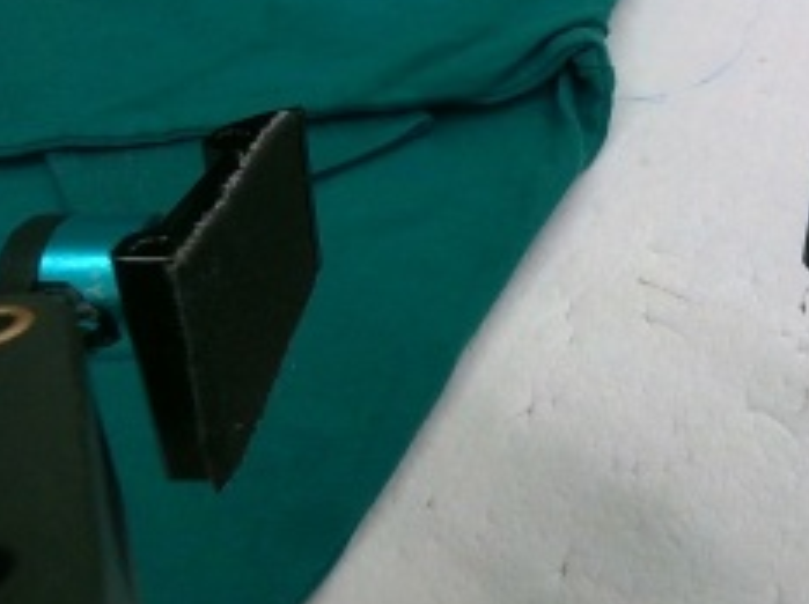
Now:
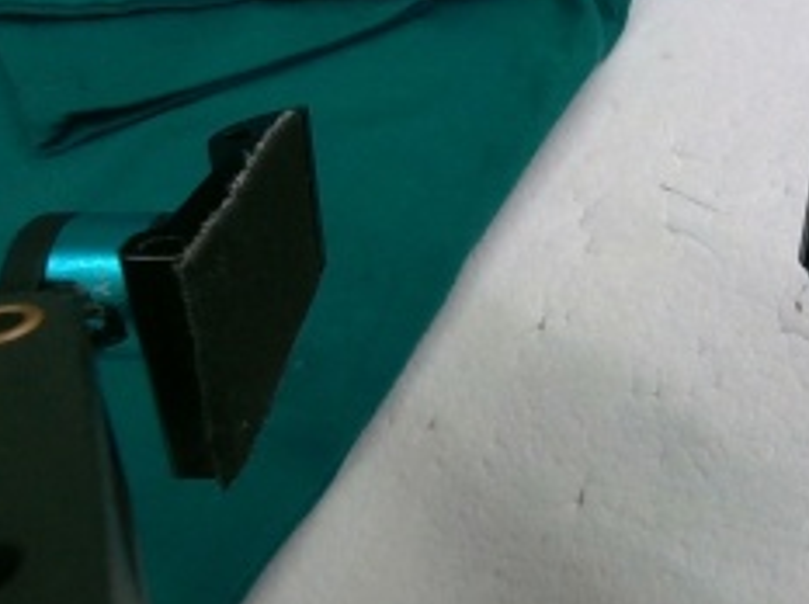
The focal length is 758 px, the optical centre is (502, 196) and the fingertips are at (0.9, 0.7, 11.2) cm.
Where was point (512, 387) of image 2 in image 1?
[502, 467]
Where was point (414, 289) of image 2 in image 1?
[416, 380]
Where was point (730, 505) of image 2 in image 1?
[701, 572]
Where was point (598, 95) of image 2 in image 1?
[581, 200]
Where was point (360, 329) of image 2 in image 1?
[366, 418]
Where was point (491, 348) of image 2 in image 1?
[484, 433]
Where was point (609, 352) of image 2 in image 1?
[590, 433]
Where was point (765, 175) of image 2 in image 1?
[734, 266]
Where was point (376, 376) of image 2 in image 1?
[380, 460]
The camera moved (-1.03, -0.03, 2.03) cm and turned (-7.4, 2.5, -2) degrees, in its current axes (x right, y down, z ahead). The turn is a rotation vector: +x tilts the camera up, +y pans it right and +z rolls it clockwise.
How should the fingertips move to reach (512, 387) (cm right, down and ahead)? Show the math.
Match in image 1: (502, 467)
Lens distortion: small
Corrected for the turn = (502, 467) rotated by (7.4, -2.5, 2) degrees = (462, 360)
Disparity in x = 462 - 512 = -50 px
Pixels from centre = 462 - 502 = -40 px
Depth = (focal length × move right - pixels from centre × move ahead) / disparity = (758 × (-1.03) - (-40) × 2.03) / (-50) = (-780.74 - (-81.2)) / (-50) = -699.54 / (-50) = 14.0 cm
Right of the camera = (x - centre x) × depth / focal length = (512 - 502) × 14.0 / 758 = 0.2 cm
Down from the camera = (y - centre y) × depth / focal length = (387 - 196) × 14.0 / 758 = 3.5 cm
From the fingertips = (right, down, depth) - fingertips = (0.2, 3.5, 14.0) - (0.9, 0.7, 11.2) = (-0.7, 2.8, 2.8) cm
Would closing now pinch that exact spot? no
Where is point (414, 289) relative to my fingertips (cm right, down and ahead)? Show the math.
Match in image 1: (416, 380)
Lens distortion: small
Corrected for the turn = (416, 380) rotated by (7.4, -2.5, 2) degrees = (380, 276)
Disparity in x = 380 - 414 = -34 px
Pixels from centre = 380 - 502 = -122 px
Depth = (focal length × move right - pixels from centre × move ahead) / disparity = (758 × (-1.03) - (-122) × 2.03) / (-34) = (-780.74 - (-247.66)) / (-34) = -533.08 / (-34) = 15.7 cm
Right of the camera = (x - centre x) × depth / focal length = (414 - 502) × 15.7 / 758 = -1.8 cm
Down from the camera = (y - centre y) × depth / focal length = (289 - 196) × 15.7 / 758 = 1.9 cm
From the fingertips = (right, down, depth) - fingertips = (-1.8, 1.9, 15.7) - (0.9, 0.7, 11.2) = (-2.7, 1.2, 4.5) cm
Would closing now pinch that exact spot? no
